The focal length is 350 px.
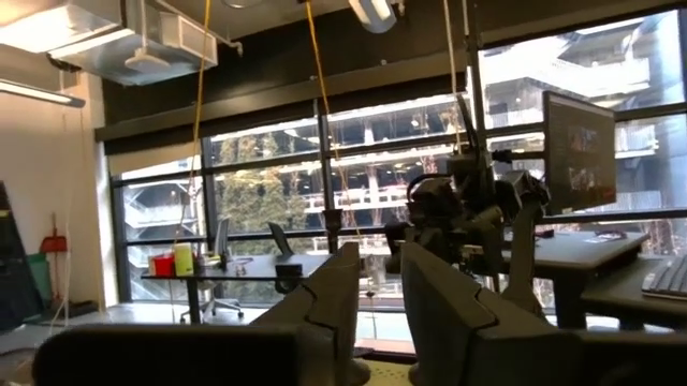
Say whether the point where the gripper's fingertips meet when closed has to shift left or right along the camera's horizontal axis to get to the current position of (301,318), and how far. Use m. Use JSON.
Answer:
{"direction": "left", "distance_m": 0.018}

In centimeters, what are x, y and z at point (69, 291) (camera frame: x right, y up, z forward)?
(-340.8, -116.3, 421.8)

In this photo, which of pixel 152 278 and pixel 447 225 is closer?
pixel 447 225

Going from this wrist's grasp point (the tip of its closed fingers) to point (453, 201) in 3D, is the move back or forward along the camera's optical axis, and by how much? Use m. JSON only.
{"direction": "forward", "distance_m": 0.347}

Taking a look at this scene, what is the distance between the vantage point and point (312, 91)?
11.467ft

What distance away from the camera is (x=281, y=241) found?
10.248 feet

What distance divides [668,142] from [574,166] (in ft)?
8.735

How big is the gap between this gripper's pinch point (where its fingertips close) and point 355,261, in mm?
22

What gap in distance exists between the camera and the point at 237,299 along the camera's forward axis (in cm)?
388.3

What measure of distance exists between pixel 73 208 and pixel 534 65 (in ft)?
17.468

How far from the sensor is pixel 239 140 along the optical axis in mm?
3980

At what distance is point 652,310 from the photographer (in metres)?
0.819

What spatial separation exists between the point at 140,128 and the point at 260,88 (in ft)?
5.433

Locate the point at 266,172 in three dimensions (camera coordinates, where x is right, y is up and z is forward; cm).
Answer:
(-89.7, 27.4, 389.7)

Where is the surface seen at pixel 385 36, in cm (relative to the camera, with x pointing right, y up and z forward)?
(37.0, 151.2, 327.6)

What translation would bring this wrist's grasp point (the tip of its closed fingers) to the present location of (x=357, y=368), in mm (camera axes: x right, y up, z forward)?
(5, -220, 371)

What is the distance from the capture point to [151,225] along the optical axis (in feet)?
14.547

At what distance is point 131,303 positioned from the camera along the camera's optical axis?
172.24 inches

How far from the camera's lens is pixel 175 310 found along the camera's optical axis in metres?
3.886

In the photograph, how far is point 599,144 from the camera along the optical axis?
4.124ft

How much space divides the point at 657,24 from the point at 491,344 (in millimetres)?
4034

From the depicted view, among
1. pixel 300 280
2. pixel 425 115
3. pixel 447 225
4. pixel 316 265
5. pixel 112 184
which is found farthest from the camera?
pixel 112 184

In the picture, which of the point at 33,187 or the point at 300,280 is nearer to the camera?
the point at 300,280

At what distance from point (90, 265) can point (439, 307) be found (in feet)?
17.275

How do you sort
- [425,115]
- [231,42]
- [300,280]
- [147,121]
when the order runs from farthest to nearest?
[147,121] > [231,42] > [425,115] > [300,280]

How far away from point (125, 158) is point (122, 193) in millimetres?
513

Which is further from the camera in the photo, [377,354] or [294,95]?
[294,95]
